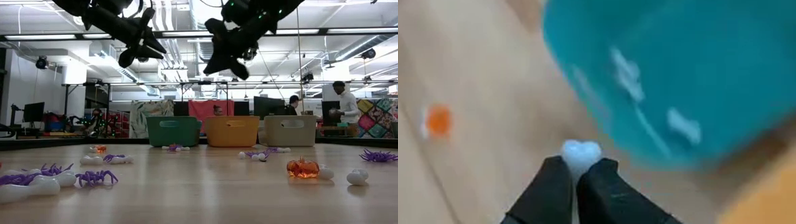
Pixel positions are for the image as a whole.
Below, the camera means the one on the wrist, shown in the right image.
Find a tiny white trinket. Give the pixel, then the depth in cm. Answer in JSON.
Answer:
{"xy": [579, 154], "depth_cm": 10.3}

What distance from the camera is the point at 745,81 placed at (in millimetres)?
295

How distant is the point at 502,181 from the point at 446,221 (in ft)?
0.196

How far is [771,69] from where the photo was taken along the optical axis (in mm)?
291

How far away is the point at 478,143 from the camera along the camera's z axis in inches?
14.14

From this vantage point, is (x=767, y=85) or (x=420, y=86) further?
(x=420, y=86)

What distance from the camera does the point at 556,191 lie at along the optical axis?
0.277 feet

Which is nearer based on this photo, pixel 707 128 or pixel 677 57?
pixel 707 128

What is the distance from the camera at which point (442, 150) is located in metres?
0.371

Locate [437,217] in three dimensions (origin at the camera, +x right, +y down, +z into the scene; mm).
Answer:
(-133, 88, 350)

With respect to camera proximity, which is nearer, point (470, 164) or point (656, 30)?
point (656, 30)

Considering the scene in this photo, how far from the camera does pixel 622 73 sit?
0.324m

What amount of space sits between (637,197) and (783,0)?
10.34 inches

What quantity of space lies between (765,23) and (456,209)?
267 millimetres

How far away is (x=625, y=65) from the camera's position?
32.6cm

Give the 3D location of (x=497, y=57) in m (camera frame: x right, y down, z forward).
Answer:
(-0.090, -0.049, 0.383)

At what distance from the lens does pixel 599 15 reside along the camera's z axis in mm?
312

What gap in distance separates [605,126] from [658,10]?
13.3cm
